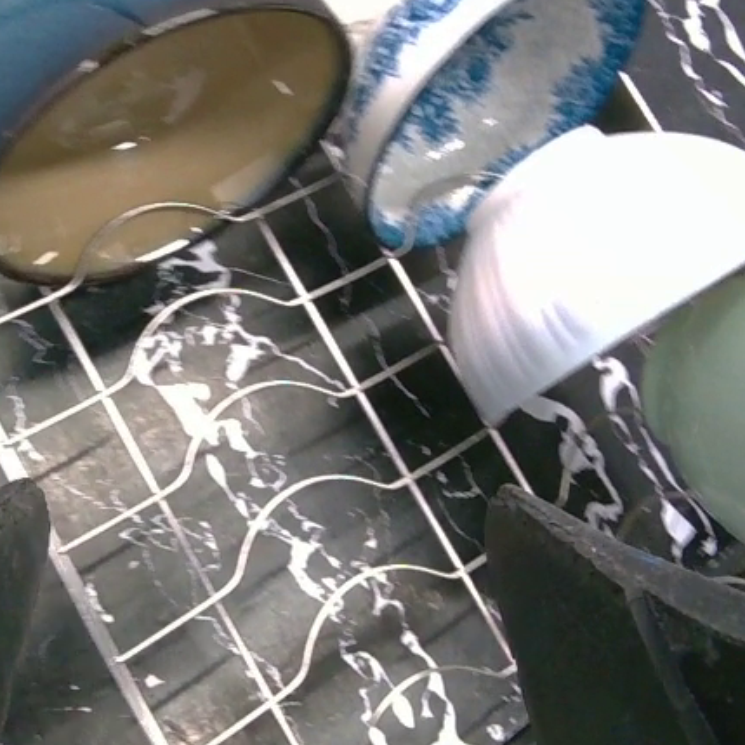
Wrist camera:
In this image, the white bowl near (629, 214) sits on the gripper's right.
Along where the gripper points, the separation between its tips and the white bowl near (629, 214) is 0.101 metres.
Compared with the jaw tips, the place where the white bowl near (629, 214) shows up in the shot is higher.
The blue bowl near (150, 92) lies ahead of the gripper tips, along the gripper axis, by 0.145 metres.
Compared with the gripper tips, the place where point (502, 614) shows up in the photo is lower.
